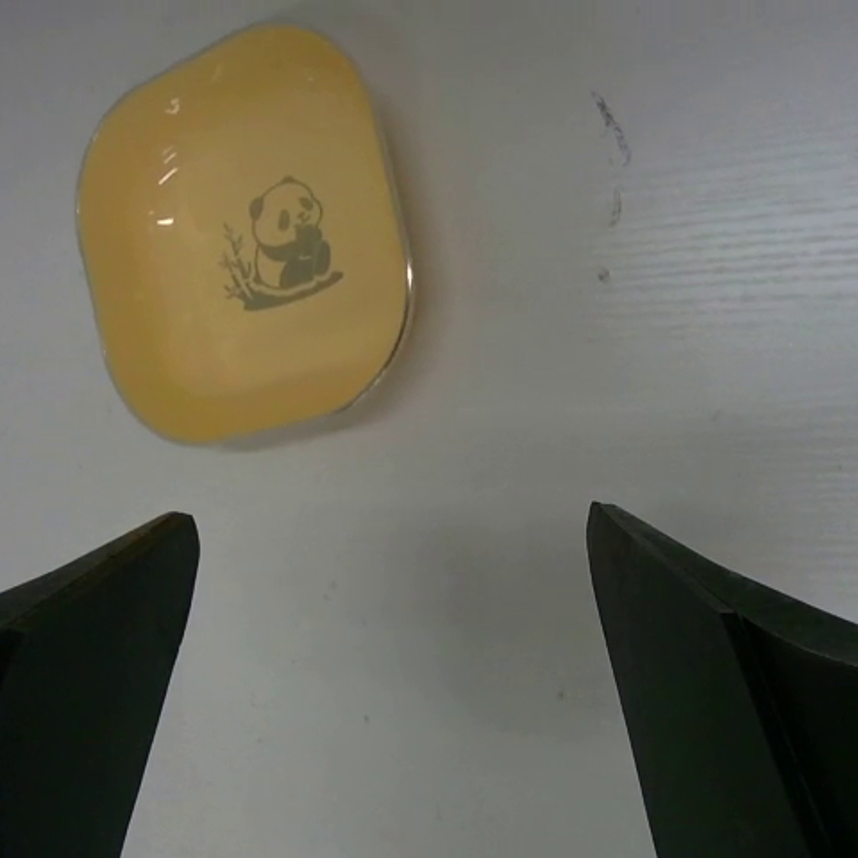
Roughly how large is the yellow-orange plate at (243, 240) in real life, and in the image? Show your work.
True span ~ 13.9 cm
Edges: (198, 55), (284, 423)
Span in the image = sqrt((284 - 198)**2 + (423 - 55)**2) = 378 px
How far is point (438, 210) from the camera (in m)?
0.262
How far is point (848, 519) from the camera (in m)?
0.216
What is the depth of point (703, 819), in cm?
9.2
